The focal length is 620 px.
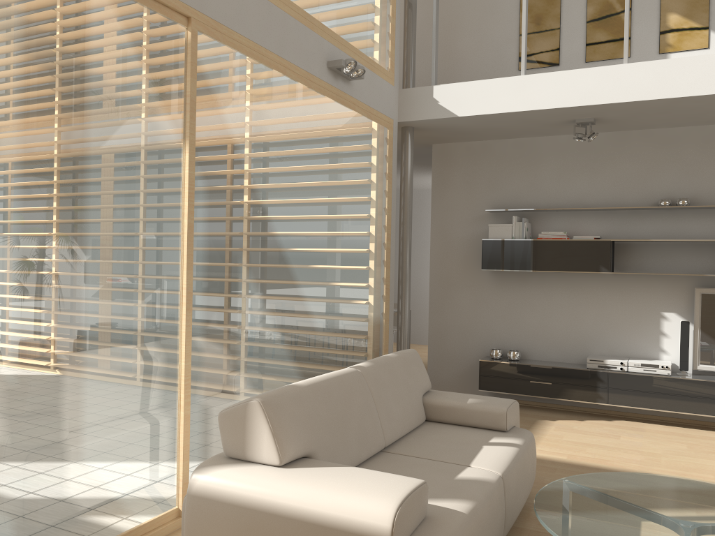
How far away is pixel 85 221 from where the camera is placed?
2676mm

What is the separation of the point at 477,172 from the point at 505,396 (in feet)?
7.64

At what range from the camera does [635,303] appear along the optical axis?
5.81 meters

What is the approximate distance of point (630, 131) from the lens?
5833 mm

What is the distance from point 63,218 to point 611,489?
2715 millimetres

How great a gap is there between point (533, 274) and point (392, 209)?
5.52 feet

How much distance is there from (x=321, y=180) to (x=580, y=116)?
2455mm

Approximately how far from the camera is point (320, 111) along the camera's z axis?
14.5 feet

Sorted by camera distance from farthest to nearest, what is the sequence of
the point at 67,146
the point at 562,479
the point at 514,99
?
the point at 514,99, the point at 562,479, the point at 67,146

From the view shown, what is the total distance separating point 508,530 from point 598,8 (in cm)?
503

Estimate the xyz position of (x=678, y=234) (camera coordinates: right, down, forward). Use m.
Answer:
(2.93, -0.31, 5.65)

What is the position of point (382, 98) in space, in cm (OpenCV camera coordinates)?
(21, -147, 537)

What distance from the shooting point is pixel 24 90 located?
2.41 meters

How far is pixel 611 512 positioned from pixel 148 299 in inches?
90.4

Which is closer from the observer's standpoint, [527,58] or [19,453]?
[19,453]

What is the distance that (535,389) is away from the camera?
592 centimetres

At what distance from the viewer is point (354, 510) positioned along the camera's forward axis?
7.08 feet

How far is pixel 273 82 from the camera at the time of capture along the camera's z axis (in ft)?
12.7

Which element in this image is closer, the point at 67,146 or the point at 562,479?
the point at 67,146

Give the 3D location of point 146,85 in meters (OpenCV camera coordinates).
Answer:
(-1.01, -0.88, 2.97)

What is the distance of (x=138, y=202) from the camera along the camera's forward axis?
9.65ft

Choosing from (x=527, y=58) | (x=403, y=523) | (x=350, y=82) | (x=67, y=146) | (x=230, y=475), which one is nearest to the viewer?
(x=403, y=523)

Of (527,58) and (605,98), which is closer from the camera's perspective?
(605,98)
